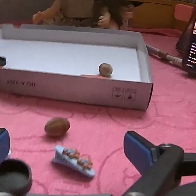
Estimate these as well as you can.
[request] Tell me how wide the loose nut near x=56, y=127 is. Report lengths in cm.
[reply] 2.2 cm
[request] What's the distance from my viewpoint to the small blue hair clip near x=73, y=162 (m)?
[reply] 0.168 m
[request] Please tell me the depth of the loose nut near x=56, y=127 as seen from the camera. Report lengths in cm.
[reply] 20.7 cm
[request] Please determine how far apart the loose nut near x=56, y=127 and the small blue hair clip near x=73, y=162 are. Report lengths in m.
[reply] 0.046 m
